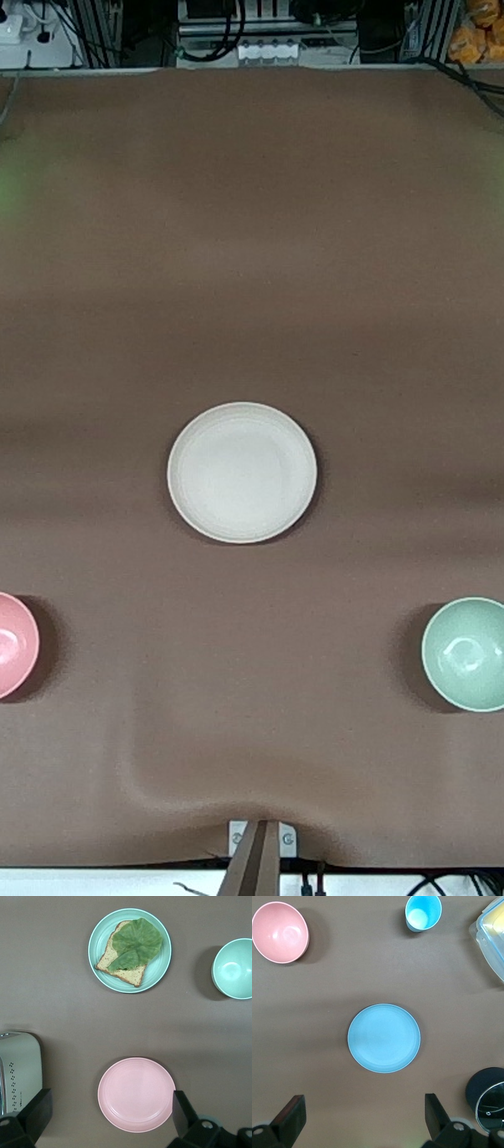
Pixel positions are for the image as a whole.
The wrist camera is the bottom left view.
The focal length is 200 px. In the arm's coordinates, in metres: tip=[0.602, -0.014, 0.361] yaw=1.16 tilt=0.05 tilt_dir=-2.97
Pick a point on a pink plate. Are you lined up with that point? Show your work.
Pink plate: at (136, 1093)
Going straight down, the gripper lands at: (126, 1041)
Offset right in the image ≈ 0.024 m
Offset up in the image ≈ -0.139 m
Image right, in the arm's axes = (cos(yaw), sin(yaw)) = (cos(1.16), sin(1.16)) = (0.399, 0.917)
Image up, in the arm's axes = (-sin(yaw), cos(yaw)) = (-0.917, 0.399)
Move = offset right · image right + offset up · image up = 0.024 · (0.399, 0.917) + (-0.139) · (-0.917, 0.399) = (0.137, -0.033) m
Target = tip + move = (0.602, -0.014) + (0.137, -0.033) = (0.739, -0.047) m
Length of the move = √(0.137² + (-0.033)²) = 0.141 m
Lined up (within 0.02 m)? 0.141 ≥ 0.02, so no
